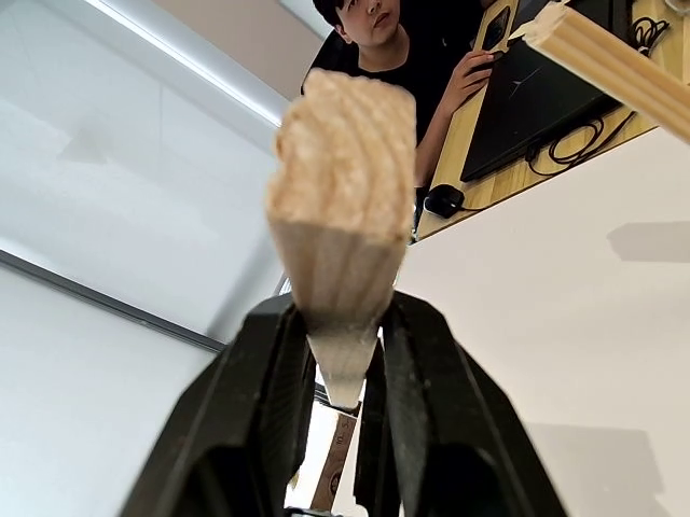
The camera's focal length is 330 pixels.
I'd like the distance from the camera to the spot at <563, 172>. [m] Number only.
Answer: 0.426
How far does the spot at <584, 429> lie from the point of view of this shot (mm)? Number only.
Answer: 270
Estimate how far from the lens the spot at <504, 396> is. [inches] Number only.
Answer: 2.4
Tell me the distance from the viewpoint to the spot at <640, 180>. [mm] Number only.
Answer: 332
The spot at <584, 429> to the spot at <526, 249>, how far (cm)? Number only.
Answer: 22.0
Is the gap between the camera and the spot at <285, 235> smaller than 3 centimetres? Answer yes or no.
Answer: no
